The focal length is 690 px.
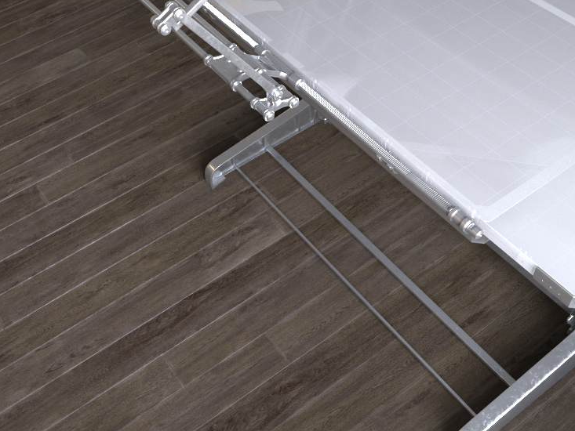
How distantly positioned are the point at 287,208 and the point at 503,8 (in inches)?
36.4

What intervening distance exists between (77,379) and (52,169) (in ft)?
2.47

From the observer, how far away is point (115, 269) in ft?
6.31

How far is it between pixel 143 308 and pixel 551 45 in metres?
1.19

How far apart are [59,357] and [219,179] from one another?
0.69 meters

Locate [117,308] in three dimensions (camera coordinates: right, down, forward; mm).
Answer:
(-451, 246, 1843)

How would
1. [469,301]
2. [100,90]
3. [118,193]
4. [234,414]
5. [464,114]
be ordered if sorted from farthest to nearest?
[100,90] → [118,193] → [469,301] → [234,414] → [464,114]

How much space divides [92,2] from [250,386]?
1.80 m

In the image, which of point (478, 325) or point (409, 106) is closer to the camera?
point (409, 106)

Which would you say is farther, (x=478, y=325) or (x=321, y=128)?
(x=321, y=128)

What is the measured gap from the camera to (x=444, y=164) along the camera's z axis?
1.02 metres

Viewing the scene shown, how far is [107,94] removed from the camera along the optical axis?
7.87ft

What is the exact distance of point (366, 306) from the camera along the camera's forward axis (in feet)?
5.82

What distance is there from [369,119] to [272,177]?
3.35 ft

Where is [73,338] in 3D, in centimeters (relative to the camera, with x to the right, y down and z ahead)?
(-55, 32, 180)

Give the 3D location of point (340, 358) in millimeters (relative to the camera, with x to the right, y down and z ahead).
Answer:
(128, 349, 1698)

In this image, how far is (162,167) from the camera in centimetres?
216

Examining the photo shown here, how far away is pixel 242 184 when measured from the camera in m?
2.09

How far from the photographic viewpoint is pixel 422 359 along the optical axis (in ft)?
5.44

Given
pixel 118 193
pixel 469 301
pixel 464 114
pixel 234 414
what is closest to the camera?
pixel 464 114

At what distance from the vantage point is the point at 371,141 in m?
1.06

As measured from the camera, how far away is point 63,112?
7.74 feet

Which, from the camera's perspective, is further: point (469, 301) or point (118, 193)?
point (118, 193)
